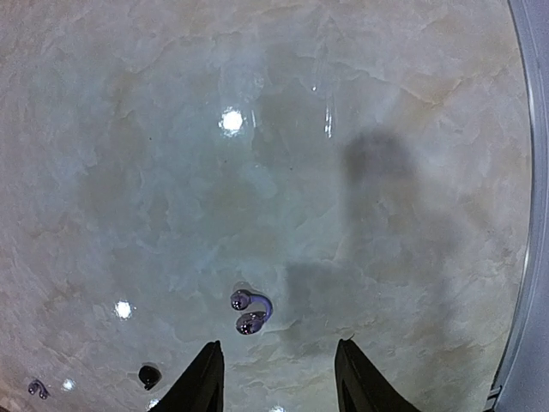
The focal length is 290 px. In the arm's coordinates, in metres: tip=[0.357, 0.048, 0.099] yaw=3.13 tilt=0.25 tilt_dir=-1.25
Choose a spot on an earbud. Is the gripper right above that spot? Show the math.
Earbud: at (250, 322)
Spot straight below the gripper: (289, 260)
Offset right in the image ~ -0.026 m
Offset up in the image ~ -0.048 m
Image right, in the arm's axes = (cos(yaw), sin(yaw)) = (cos(3.13), sin(3.13)) = (-1.000, 0.012)
Image up, in the arm's axes = (-sin(yaw), cos(yaw)) = (-0.012, -1.000)
Move = offset right * image right + offset up * image up = -0.026 * (-1.000, 0.012) + (-0.048) * (-0.012, -1.000) = (0.027, 0.048) m
New position = tip + move = (0.357, 0.048) + (0.027, 0.048) = (0.384, 0.096) m
Length of the move = sqrt(0.027**2 + 0.048**2) = 0.055 m
Lined up (within 0.02 m)? 0.055 >= 0.02, so no
